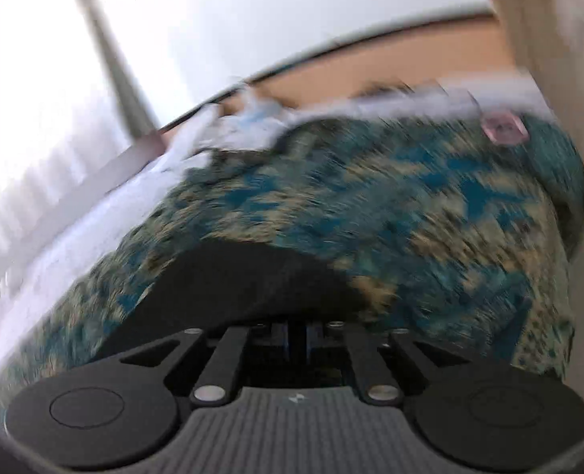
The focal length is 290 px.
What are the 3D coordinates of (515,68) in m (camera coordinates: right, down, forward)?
(0.438, -0.333, 0.391)

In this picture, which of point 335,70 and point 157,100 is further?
point 157,100

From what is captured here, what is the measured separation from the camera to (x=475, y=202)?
6.91 inches

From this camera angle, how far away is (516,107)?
0.248 meters

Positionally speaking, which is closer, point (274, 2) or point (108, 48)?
point (274, 2)

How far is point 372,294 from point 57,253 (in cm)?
110.5

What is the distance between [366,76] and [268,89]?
1.062 feet

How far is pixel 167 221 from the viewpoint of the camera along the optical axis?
44.6cm

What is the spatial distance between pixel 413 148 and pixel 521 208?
0.466 ft

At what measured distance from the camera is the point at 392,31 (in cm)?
50.9

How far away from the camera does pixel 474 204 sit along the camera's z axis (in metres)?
0.175

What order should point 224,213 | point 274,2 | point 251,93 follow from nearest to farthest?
point 224,213 → point 274,2 → point 251,93

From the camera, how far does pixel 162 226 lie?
0.441 m

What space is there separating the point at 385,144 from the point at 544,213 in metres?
0.192

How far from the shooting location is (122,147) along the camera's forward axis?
4.658ft

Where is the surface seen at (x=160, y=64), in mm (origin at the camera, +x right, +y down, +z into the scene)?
(-576, -748, 1053)

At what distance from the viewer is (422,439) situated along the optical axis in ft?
0.136

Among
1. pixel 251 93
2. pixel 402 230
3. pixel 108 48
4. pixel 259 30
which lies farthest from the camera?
pixel 108 48

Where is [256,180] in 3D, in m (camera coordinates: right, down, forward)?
(-0.047, -0.073, 0.382)

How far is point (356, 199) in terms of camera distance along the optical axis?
0.241 meters

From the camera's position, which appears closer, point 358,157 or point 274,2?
point 358,157

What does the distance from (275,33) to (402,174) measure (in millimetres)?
676

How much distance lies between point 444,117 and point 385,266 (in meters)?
0.254
